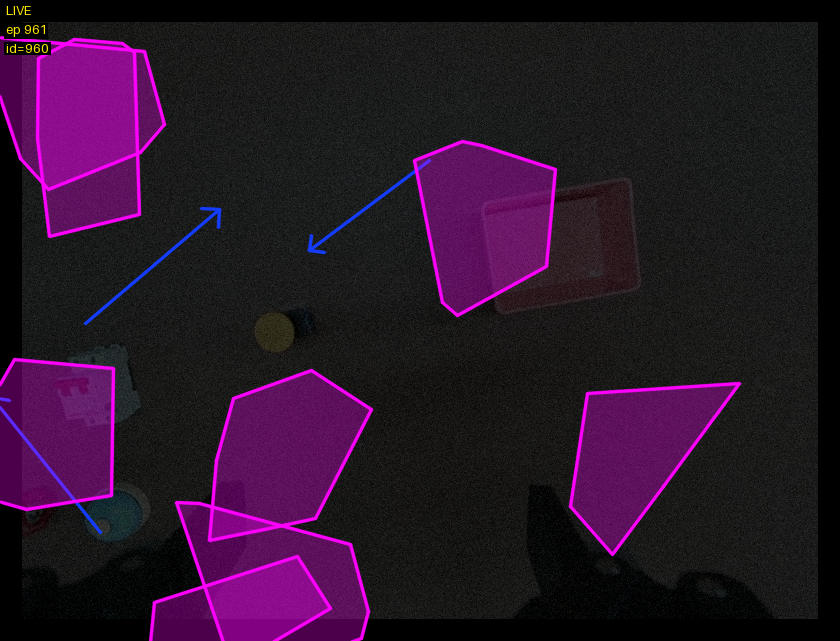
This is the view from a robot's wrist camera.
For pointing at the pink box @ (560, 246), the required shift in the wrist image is up.
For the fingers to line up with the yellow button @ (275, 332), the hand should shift 127 millimeters to the left.
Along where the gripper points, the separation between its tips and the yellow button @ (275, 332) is 299 millimeters.
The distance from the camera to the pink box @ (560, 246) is 525 millimeters.
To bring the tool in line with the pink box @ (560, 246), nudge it right.
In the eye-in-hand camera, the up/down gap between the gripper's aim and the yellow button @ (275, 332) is 16 millimeters up.
